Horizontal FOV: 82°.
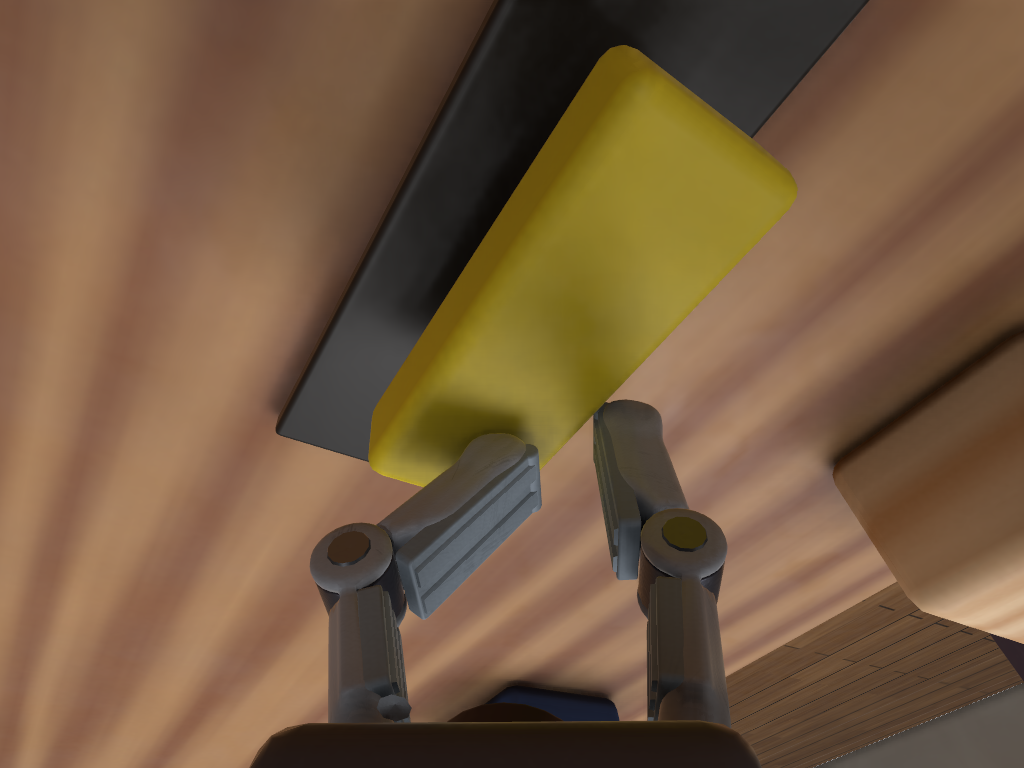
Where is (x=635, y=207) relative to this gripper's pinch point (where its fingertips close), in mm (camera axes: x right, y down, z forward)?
(14, -43, -32)

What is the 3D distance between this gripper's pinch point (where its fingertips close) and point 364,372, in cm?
6.1

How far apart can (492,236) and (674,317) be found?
0.034 metres

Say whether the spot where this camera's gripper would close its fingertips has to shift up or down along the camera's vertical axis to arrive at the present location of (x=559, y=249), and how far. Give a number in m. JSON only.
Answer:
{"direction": "up", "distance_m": 0.037}

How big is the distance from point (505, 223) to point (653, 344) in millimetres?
34

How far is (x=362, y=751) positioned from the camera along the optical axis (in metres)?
0.036

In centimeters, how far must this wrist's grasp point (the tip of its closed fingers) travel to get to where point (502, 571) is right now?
14.2

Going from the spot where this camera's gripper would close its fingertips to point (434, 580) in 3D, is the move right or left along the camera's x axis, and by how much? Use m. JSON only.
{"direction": "left", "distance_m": 0.017}

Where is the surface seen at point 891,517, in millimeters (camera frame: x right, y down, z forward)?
(123, 43, 192)

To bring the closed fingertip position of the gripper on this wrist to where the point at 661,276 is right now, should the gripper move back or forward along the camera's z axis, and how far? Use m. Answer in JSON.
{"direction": "back", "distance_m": 0.023}

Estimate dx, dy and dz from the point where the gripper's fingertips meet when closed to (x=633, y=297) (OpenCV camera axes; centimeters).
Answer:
(1.6, -3.1, -2.1)

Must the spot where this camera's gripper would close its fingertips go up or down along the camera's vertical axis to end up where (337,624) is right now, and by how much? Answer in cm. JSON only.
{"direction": "down", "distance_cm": 1.8}

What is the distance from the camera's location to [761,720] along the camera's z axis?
2.727 metres

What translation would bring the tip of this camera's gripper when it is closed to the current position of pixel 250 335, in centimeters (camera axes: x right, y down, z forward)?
(-7.3, -2.9, 3.6)

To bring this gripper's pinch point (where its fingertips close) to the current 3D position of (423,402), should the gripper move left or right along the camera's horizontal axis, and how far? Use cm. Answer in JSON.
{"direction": "left", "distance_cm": 2.1}

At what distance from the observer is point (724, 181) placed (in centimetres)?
8.6

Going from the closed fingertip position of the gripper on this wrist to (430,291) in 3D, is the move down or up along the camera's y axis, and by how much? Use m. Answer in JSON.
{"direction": "up", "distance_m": 0.039}

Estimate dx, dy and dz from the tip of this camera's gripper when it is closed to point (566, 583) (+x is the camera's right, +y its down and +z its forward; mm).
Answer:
(20, 71, 140)

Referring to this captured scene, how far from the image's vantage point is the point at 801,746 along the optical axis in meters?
3.091

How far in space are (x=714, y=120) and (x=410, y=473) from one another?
0.276 ft
